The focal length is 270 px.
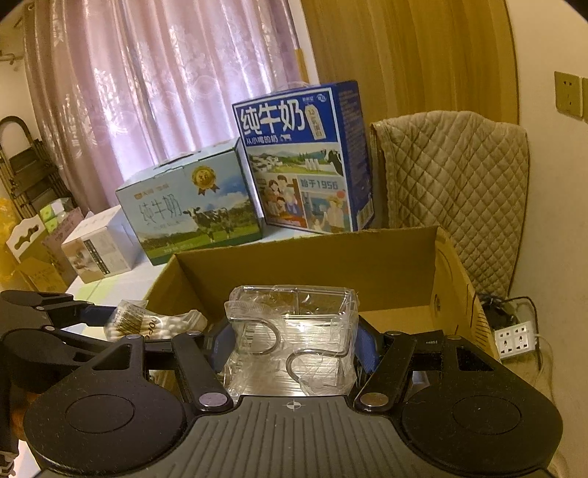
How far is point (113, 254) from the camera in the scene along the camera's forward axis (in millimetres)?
559

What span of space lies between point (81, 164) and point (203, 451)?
2.00m

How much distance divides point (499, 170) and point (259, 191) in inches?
21.74

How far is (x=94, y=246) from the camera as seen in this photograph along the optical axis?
1.760 feet

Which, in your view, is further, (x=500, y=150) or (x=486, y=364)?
(x=500, y=150)

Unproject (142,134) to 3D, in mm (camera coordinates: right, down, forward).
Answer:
(-841, -677, 1268)

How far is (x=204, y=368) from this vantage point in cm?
7.1

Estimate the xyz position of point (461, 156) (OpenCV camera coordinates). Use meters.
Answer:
(0.359, -0.209, 0.479)

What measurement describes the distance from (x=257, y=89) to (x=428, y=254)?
1.23m

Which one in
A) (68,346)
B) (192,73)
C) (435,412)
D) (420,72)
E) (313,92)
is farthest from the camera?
(192,73)

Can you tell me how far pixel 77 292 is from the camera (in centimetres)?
56.5

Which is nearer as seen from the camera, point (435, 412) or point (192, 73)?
point (435, 412)

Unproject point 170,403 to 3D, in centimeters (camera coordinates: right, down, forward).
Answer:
(-2.8, 3.4, 5.3)

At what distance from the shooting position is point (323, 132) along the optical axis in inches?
15.69

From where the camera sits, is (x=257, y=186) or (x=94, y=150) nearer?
(x=257, y=186)

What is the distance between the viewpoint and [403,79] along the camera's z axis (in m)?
0.45

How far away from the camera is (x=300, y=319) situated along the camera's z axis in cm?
13.0

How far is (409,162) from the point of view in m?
0.50

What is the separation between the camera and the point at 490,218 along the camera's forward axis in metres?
0.54

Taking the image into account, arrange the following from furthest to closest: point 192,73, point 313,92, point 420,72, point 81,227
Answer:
1. point 192,73
2. point 81,227
3. point 420,72
4. point 313,92

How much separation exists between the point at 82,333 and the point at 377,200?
687mm

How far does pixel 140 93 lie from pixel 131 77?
0.12m

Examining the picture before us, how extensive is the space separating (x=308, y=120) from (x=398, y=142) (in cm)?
18.9
